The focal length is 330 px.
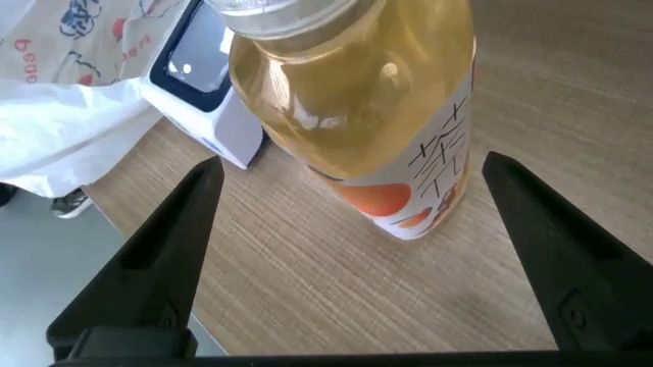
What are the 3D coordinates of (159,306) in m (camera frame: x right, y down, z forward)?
(-0.038, 0.028, 0.074)

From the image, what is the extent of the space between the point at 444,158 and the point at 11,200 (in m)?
2.114

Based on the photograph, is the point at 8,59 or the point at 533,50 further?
the point at 8,59

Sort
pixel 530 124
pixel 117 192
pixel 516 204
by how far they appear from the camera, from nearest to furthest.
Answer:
pixel 516 204, pixel 530 124, pixel 117 192

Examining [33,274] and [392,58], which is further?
[33,274]

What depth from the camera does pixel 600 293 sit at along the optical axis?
6.8 centimetres

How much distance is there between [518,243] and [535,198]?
0.016 metres

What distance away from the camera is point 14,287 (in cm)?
129.6

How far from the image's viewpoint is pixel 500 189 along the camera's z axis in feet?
0.347

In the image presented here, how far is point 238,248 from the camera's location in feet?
0.785

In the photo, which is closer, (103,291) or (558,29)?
(103,291)

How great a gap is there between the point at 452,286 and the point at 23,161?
1.253ft

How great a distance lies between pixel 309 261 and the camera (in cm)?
21.8

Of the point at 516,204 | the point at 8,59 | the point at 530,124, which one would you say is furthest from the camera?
the point at 8,59

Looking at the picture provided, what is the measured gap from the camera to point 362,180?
3.69 inches

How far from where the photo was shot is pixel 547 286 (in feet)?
0.280

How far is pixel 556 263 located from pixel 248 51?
0.093m

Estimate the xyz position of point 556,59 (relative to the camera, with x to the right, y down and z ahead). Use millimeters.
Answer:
(147, -78, 212)

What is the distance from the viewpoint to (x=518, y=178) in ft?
0.318

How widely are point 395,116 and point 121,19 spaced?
1.440ft

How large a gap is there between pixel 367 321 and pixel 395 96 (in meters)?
0.154

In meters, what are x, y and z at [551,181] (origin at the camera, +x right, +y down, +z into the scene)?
(0.127, 0.000, 0.187)

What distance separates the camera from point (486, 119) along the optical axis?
213 millimetres
